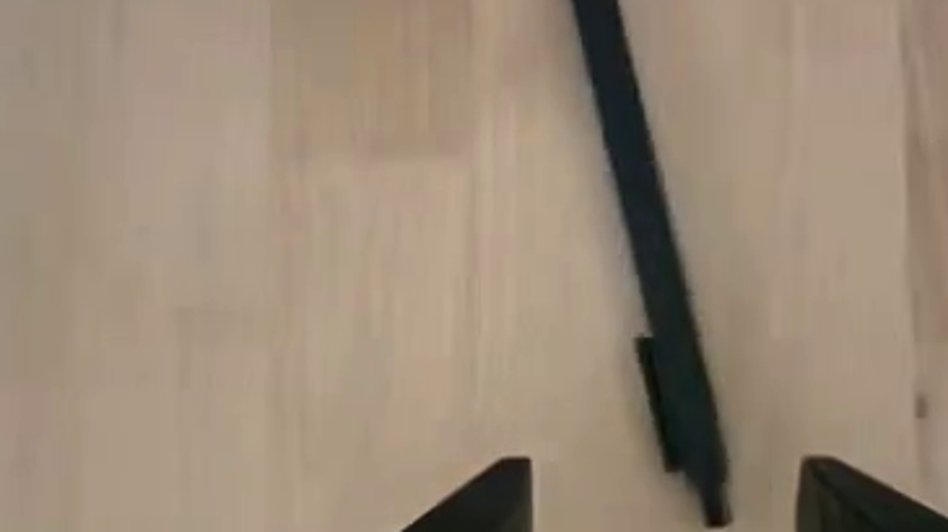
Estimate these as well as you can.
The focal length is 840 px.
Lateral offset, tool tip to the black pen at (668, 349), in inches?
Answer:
0.4 inches to the right
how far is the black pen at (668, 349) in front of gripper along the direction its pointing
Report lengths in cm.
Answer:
7.1 centimetres
